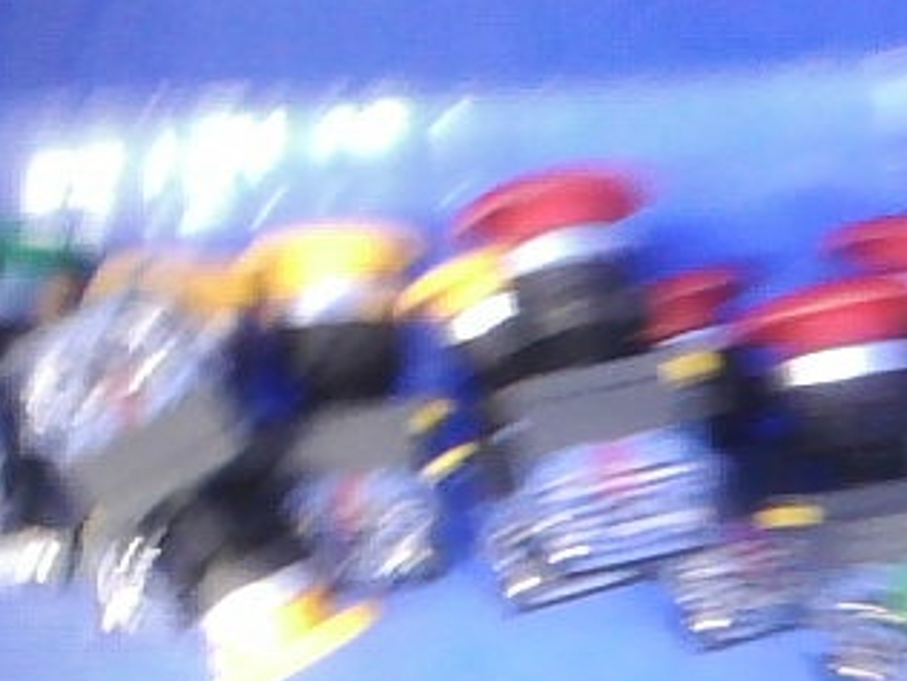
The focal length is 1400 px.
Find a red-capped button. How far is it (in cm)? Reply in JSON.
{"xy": [555, 199], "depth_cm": 26.4}
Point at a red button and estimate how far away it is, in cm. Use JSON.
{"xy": [848, 308], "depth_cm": 26.3}
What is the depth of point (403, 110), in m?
0.327
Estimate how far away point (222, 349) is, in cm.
27.3
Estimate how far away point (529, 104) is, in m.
0.326
